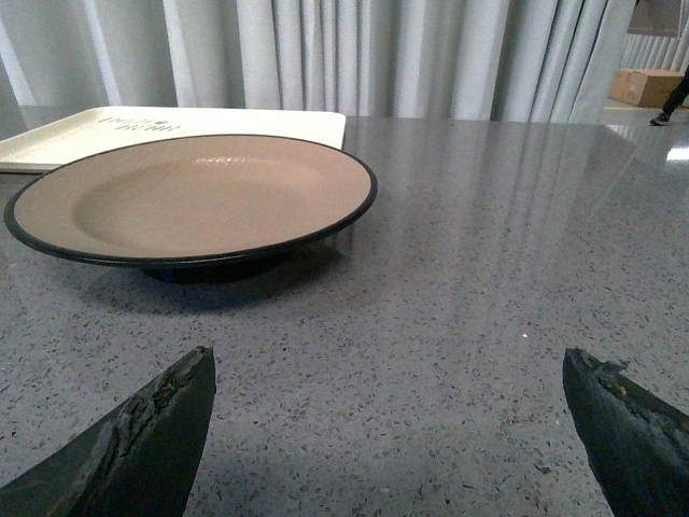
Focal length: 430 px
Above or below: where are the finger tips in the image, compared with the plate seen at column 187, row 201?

below

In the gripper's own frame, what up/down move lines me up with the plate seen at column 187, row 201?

down by 2.0 inches

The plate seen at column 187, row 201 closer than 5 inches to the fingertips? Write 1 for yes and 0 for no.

0

